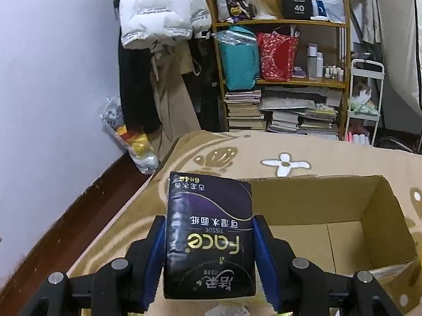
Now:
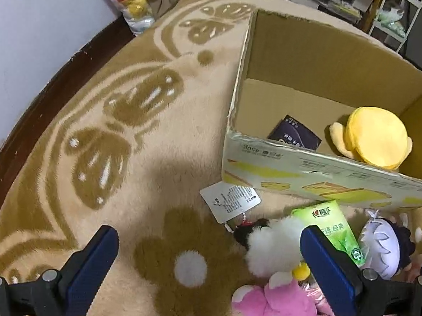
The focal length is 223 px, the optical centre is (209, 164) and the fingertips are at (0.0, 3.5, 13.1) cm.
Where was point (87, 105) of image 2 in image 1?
[112, 249]
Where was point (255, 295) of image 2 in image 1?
out of view
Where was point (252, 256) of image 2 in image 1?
out of view
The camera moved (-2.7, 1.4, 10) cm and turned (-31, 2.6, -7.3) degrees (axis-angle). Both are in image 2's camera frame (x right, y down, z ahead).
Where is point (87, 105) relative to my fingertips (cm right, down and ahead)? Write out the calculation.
In image 1: (112, 249)
Lens distortion: too large to triangulate
Depth by eye: about 28.7 cm
Right of the camera: about -18.2 cm
Down from the camera: about -8.8 cm
From the fingertips = (right, down, depth) - fingertips = (-18.2, -8.8, 28.7) - (0.0, 3.5, 13.1) = (-18.2, -12.3, 15.6) cm
Is that point where the fingertips would close? no
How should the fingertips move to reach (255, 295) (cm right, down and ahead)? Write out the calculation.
In image 1: out of view, so can't triangulate
Depth by eye: about 16.1 cm
Right of the camera: about 3.8 cm
Down from the camera: about 11.0 cm
From the fingertips = (right, down, depth) - fingertips = (3.8, 11.0, 16.1) - (0.0, 3.5, 13.1) = (3.8, 7.5, 3.0) cm
Is that point where the fingertips would close? no
